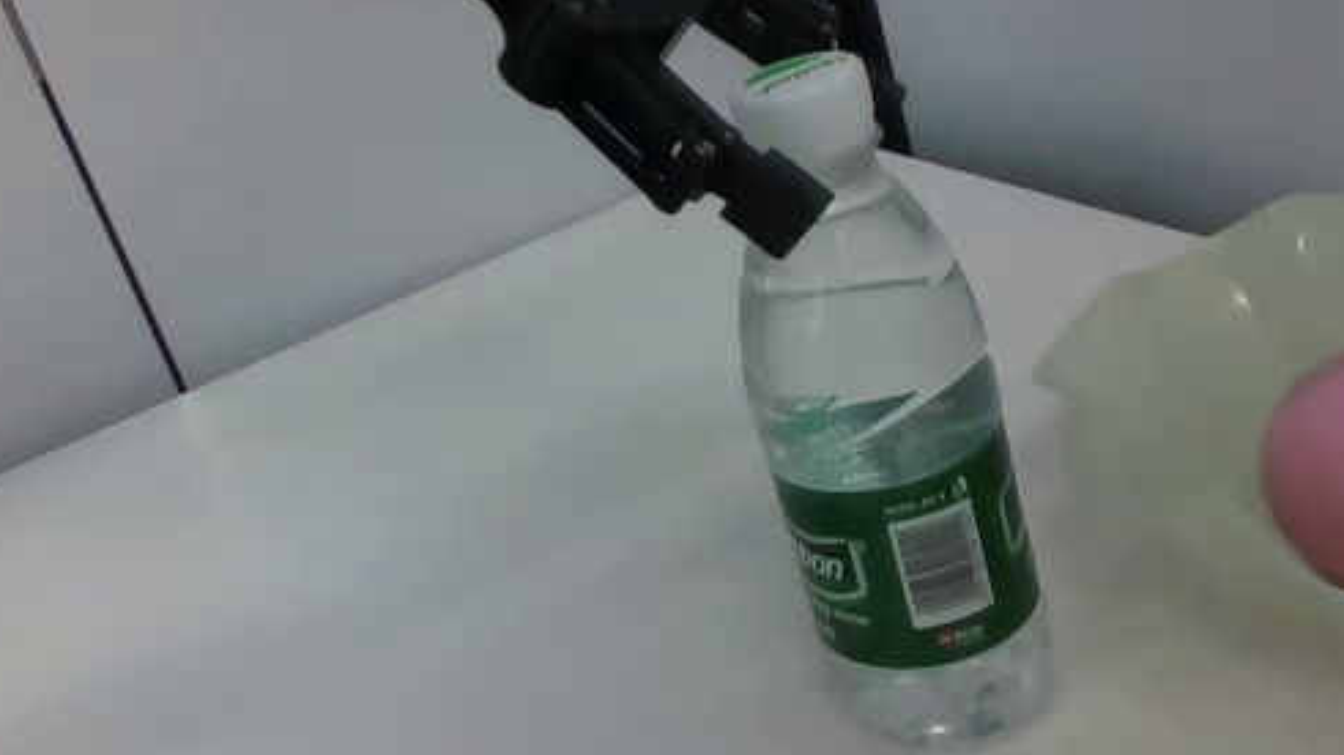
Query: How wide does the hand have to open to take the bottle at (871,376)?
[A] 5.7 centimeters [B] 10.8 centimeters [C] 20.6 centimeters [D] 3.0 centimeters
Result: A
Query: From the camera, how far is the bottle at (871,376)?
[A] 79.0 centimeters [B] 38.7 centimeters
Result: B
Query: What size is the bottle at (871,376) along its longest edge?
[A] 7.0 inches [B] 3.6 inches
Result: A
